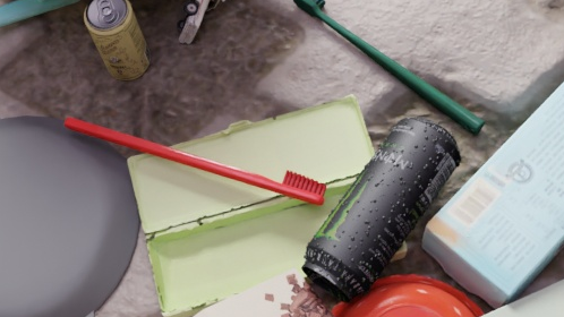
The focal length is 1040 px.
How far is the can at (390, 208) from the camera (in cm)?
73.0
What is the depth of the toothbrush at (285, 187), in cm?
78.9
